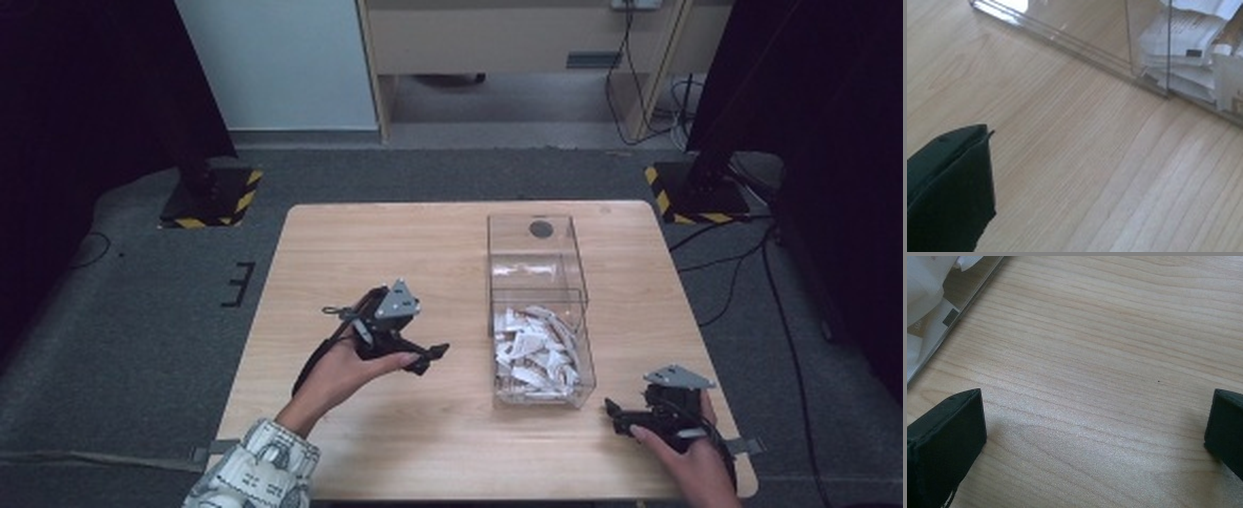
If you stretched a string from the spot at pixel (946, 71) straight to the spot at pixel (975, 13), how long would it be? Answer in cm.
Around 6.2 cm.
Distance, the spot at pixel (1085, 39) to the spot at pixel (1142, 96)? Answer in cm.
Estimated: 6.4 cm.
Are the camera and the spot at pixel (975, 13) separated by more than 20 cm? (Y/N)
Y.
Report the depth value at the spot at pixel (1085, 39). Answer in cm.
Somewhere near 28.0 cm.
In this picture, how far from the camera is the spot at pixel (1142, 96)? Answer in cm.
Approximately 25.1 cm.
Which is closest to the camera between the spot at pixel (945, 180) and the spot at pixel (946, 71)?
The nearer one is the spot at pixel (945, 180).
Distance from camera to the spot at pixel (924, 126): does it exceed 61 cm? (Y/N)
N.
